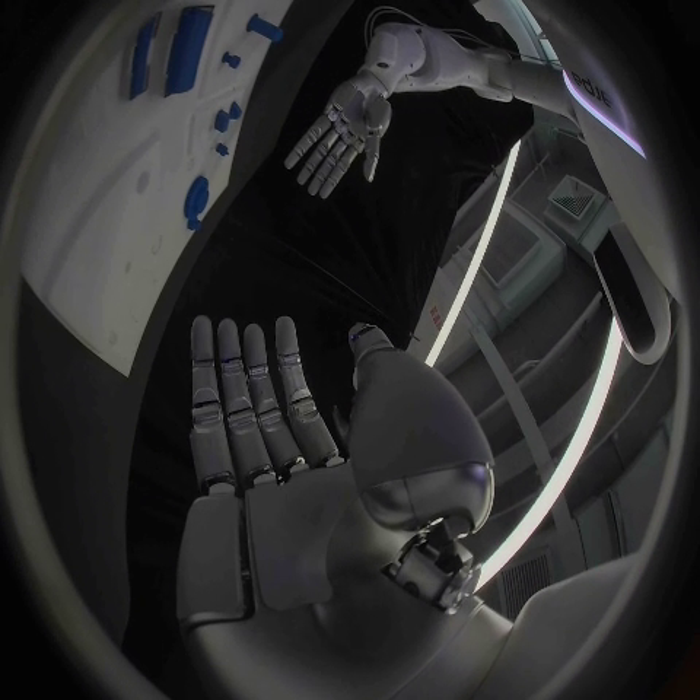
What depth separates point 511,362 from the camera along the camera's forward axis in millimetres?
1802

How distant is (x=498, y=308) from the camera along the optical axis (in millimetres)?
1842

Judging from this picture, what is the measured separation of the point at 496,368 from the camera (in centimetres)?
170.4

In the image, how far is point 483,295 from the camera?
2036mm

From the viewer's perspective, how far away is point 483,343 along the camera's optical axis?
190.4 centimetres

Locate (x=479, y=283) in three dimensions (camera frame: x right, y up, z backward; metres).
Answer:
(1.702, 0.667, -2.105)

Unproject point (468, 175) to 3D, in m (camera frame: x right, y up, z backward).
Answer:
(0.858, 0.962, -0.998)

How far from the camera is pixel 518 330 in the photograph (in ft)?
5.947

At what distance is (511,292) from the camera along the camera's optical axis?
5.596ft

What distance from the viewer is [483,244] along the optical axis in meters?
1.541

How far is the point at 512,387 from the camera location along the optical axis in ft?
4.962
